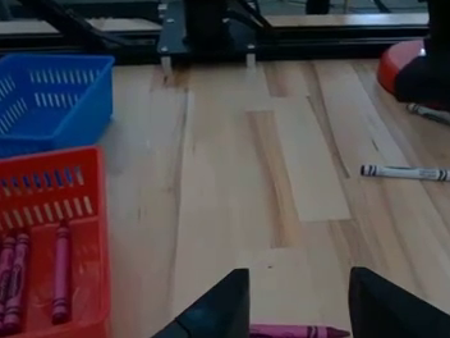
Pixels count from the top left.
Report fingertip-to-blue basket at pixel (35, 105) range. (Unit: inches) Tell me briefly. I estimate 16.8 inches.
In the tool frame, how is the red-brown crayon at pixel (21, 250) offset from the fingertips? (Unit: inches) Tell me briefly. Shift 6.9 inches left, 2.6 inches down and 6.3 inches forward.
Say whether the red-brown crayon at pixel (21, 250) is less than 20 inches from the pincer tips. Yep.
